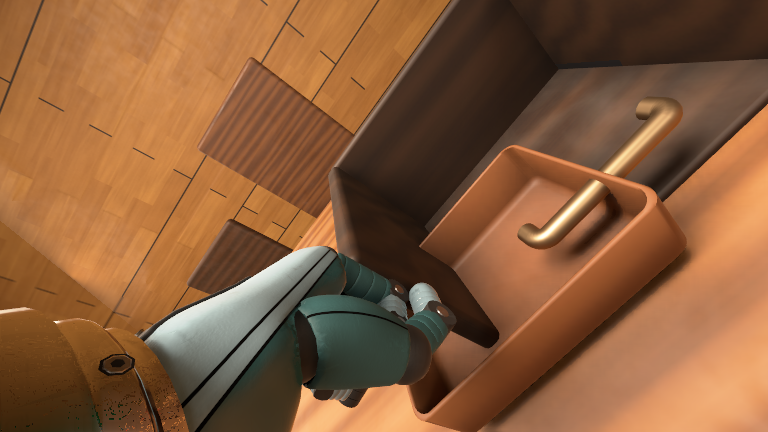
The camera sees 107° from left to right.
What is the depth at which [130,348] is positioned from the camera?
0.05 meters

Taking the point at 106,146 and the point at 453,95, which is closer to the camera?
the point at 453,95

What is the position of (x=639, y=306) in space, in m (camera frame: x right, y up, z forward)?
(0.132, -0.047, 0.147)

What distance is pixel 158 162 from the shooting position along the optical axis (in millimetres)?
2044

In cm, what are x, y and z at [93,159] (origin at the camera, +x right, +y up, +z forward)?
(-198.8, 38.7, 195.4)

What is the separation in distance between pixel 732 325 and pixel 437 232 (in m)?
0.15

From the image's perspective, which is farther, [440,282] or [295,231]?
[295,231]

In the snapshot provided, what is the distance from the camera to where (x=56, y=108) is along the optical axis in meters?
1.80

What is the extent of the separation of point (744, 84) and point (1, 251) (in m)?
3.55

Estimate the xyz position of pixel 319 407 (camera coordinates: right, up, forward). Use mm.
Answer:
(-72, -215, 320)

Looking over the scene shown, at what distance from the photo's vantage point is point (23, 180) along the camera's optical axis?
1921mm

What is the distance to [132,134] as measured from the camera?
1.94 m

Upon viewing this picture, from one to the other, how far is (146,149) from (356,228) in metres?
2.50

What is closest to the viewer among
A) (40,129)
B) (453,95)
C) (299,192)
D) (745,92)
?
(745,92)

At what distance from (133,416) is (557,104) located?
0.32m

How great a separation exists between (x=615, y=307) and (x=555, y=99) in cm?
20.6

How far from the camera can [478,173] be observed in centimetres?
30.3

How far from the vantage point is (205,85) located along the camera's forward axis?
1911mm

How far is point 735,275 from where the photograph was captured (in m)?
0.13

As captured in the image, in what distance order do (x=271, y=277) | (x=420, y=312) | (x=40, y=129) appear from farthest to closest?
1. (x=40, y=129)
2. (x=420, y=312)
3. (x=271, y=277)

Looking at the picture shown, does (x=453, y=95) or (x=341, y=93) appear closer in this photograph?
(x=453, y=95)

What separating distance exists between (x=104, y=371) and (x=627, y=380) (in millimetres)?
192

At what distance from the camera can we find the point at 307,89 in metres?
2.05
